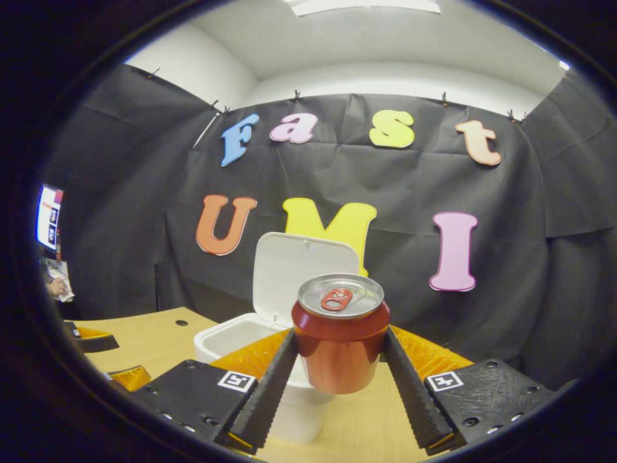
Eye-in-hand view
viewer distance to point (364, 296):
5 inches.
the can @ (340, 334) depth estimate:
4 inches.
point (359, 193) depth (from camera):
28 inches.
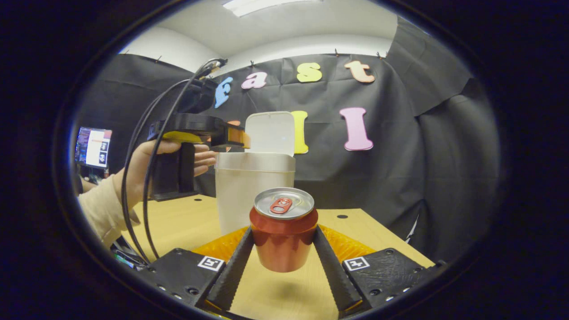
viewer distance to point (241, 162):
13 inches.
the pop can @ (283, 234) depth estimate:
4 inches.
point (210, 112) depth (from camera):
42 inches.
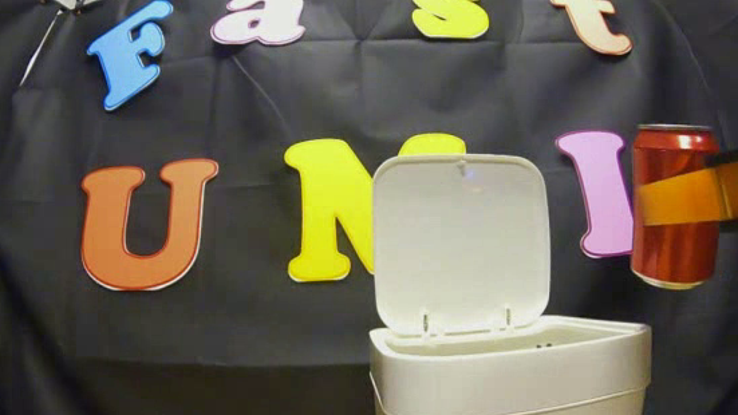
viewer distance to point (414, 146):
32 inches.
point (336, 222) depth estimate:
30 inches.
point (581, 273) depth (from camera):
30 inches.
